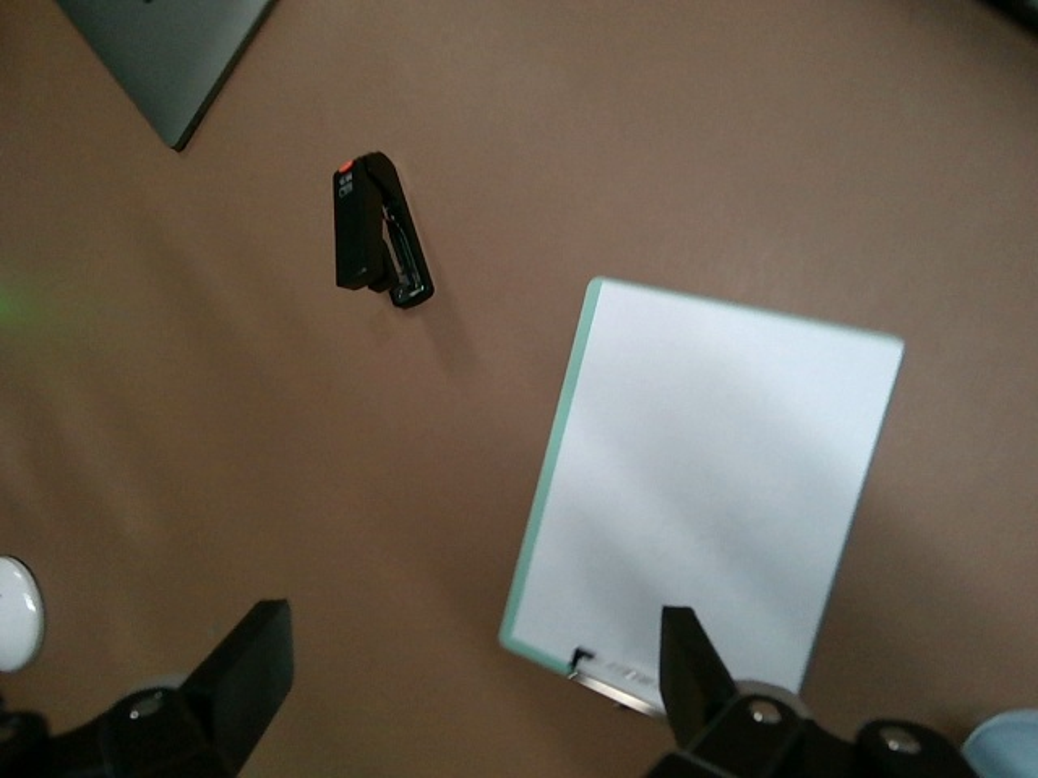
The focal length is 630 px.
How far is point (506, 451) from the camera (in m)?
0.519
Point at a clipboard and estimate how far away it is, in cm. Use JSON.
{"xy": [716, 430], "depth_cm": 45.2}
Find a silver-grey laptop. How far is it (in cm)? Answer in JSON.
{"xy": [171, 52], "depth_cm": 66.3}
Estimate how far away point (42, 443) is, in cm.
76.6
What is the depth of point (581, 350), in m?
0.493
